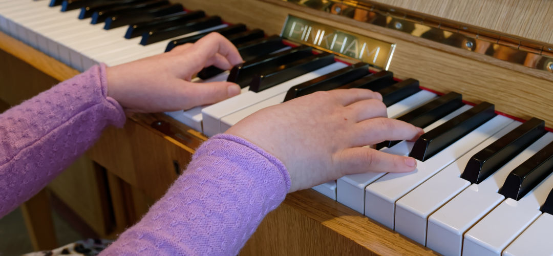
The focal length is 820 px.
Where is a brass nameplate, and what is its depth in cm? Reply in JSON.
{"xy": [339, 41], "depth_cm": 73.2}
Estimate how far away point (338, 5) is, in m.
0.727
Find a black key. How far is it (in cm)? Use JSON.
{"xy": [248, 53], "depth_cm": 74.9}
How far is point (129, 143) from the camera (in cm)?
69.6
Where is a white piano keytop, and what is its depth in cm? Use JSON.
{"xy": [438, 191], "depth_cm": 53.7}
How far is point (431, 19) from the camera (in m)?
0.656
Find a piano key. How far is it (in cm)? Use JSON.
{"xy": [411, 180], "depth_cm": 54.7}
